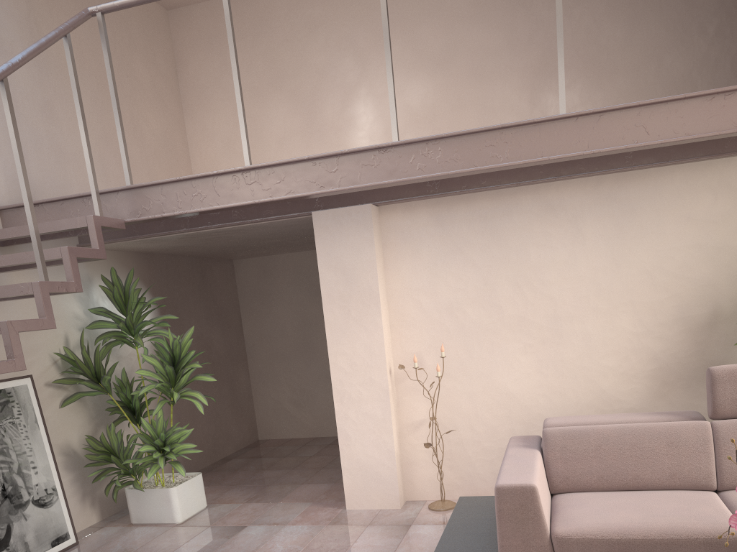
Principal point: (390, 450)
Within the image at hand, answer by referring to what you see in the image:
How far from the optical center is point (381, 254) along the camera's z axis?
14.1ft

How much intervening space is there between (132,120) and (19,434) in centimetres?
306

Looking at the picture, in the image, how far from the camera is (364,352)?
434 centimetres

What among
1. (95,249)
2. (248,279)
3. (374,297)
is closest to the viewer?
(95,249)

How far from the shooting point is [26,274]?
4.37 m

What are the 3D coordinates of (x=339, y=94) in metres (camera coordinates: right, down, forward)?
(-0.46, -3.22, 5.90)

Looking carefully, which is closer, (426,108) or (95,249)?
(95,249)

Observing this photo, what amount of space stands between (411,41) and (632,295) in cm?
333

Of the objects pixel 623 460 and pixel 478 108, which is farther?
pixel 478 108

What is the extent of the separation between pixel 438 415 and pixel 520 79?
3.16 meters

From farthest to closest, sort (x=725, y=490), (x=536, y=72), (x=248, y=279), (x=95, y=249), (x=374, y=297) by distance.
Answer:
1. (x=248, y=279)
2. (x=536, y=72)
3. (x=374, y=297)
4. (x=95, y=249)
5. (x=725, y=490)

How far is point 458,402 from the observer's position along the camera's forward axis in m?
4.46

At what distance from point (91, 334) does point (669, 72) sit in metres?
5.01

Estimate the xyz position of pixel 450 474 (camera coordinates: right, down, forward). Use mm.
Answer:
(420, 174, 4595)

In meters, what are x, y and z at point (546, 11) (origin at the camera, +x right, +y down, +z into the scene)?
(1.28, -3.60, 5.35)

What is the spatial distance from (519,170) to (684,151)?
3.08ft

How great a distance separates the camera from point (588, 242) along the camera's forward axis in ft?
13.2

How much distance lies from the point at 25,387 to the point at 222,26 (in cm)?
403

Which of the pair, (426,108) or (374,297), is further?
(426,108)

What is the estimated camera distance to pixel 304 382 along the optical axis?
728 centimetres

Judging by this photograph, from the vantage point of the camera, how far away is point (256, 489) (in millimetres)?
5443

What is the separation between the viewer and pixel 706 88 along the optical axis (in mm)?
5208

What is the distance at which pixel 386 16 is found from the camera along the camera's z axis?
3348 millimetres
